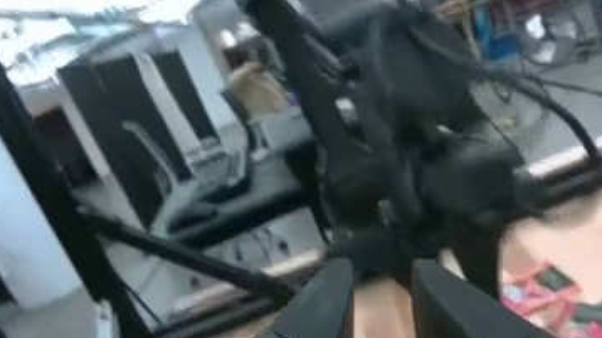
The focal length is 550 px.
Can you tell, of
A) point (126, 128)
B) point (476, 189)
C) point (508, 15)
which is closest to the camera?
point (476, 189)

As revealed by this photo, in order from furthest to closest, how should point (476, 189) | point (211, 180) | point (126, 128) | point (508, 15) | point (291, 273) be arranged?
point (508, 15)
point (126, 128)
point (211, 180)
point (291, 273)
point (476, 189)

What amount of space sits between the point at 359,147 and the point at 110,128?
303.5cm

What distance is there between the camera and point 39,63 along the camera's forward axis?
3.876 m

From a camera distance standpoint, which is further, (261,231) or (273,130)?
(273,130)

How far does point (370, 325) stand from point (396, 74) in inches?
13.87

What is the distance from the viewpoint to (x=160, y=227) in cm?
116.8

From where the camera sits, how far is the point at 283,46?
652mm

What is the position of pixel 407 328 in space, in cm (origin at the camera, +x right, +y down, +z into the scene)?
(11.5, 17.1, 57.6)

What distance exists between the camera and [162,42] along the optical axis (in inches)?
159.22

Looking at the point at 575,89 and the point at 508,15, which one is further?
the point at 508,15

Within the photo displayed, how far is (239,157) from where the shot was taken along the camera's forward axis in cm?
141.6

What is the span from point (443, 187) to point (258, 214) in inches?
29.09

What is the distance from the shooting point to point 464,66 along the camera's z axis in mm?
355

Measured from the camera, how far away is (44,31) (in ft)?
12.626

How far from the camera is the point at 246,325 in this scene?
740 millimetres

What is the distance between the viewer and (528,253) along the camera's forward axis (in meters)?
0.616

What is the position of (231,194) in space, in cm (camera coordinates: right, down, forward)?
(-14.7, 5.5, 117.7)

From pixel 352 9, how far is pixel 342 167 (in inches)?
10.90

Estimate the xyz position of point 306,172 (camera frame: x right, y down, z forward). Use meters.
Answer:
(0.013, 0.007, 1.109)

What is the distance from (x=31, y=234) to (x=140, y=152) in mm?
1061

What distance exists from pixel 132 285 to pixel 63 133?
3.126 m

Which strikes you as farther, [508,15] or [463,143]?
[508,15]
